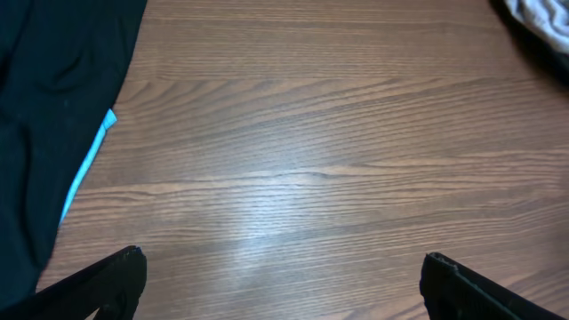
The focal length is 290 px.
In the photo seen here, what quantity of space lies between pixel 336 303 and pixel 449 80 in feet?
1.18

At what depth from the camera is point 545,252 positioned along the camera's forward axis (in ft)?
1.26

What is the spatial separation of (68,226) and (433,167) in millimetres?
430

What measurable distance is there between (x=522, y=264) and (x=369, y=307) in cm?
22.4

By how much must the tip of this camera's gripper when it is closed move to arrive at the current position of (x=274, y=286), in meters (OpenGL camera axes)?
(-0.011, -0.101, -0.212)

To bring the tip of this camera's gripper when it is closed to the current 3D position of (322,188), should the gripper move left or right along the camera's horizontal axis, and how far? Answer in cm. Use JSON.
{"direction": "right", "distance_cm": 4.5}

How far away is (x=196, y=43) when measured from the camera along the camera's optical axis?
0.37 meters

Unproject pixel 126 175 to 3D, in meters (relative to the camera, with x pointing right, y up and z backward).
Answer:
(-0.170, -0.016, -0.308)

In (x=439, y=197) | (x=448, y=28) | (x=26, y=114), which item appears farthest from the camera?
(x=448, y=28)

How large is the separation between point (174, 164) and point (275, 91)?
0.15 m

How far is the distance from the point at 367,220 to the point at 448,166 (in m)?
0.15

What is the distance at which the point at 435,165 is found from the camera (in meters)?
0.39

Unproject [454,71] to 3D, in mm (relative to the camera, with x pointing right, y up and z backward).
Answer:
(260, 137, -441)

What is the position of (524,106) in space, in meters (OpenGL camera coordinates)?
(0.376, 0.086, -0.450)

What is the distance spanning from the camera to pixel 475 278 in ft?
0.24

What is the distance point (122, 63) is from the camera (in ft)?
1.09

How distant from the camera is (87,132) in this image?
30.2 cm

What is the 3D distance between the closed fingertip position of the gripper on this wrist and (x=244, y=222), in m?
0.23

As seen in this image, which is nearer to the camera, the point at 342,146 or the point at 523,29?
the point at 342,146

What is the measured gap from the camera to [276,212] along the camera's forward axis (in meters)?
0.33

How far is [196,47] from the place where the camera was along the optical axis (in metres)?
0.36

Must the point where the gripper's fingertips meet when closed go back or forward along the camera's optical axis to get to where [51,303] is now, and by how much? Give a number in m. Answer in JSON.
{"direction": "back", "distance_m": 0.036}

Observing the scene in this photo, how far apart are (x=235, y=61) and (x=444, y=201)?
12.86 inches

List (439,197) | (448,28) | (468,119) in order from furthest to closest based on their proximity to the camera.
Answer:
1. (448,28)
2. (468,119)
3. (439,197)

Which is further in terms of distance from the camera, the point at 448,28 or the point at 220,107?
the point at 448,28

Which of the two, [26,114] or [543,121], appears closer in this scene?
[26,114]

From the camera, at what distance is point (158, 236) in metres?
0.30
